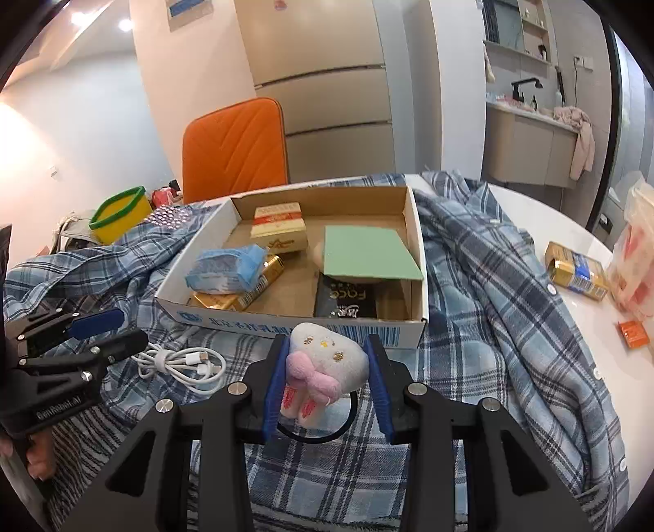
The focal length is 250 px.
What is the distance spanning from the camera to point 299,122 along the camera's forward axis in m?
0.874

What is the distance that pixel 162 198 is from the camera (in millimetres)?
2275

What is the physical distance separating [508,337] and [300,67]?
1.030 meters

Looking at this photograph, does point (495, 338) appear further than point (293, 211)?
No

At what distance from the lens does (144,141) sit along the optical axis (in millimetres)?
2162

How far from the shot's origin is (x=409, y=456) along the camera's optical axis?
11.9 centimetres

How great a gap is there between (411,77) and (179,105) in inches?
57.43

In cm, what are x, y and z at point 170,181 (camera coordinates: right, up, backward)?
(-208.2, 125.9, -269.2)

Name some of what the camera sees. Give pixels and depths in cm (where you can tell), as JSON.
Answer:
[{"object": "small white plush toy", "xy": [327, 360], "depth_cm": 10.5}, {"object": "plastic bag", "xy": [634, 262]}, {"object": "orange chair", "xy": [235, 147], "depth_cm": 47.2}, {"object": "cardboard box", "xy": [272, 325], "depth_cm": 18.1}, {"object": "gold pack", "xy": [576, 276]}, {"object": "cable", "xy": [180, 364]}]

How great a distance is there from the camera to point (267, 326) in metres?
0.185

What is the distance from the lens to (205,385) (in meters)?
0.172

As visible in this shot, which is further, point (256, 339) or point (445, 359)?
point (256, 339)

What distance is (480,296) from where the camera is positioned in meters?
0.187

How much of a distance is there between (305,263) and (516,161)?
53.16 inches

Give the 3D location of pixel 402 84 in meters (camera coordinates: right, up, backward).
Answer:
(0.444, 1.122, -1.113)

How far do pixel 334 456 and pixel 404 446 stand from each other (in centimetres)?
4.4

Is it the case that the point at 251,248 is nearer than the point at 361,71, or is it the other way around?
the point at 251,248

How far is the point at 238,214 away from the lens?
33.8 centimetres
